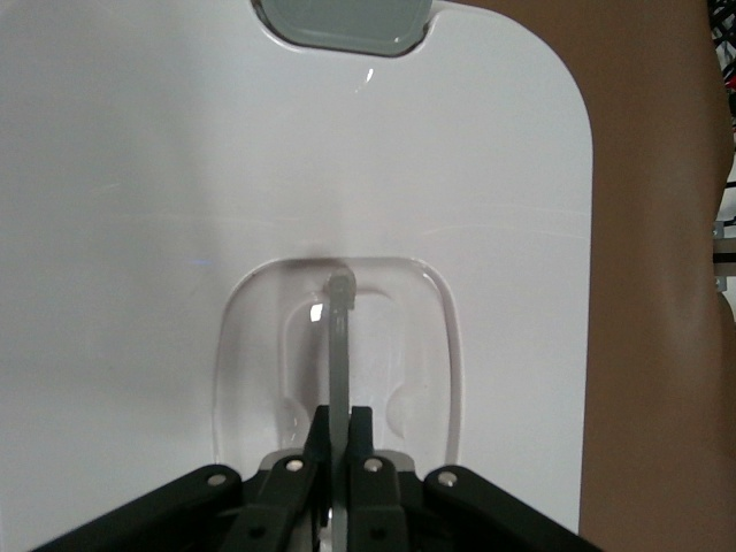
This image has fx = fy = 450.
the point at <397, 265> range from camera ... 18 cm
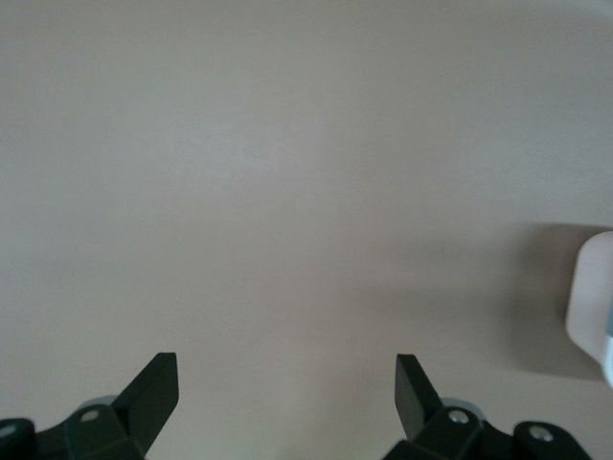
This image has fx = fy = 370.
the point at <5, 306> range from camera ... 69 cm
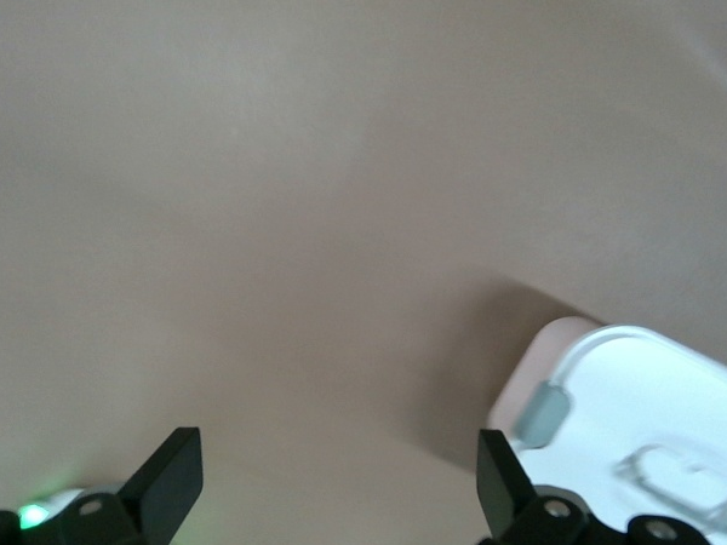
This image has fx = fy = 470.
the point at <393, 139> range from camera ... 55 cm
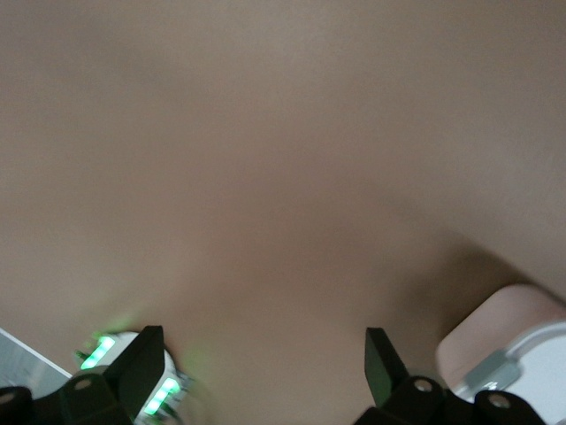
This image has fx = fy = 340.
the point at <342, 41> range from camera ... 46 cm
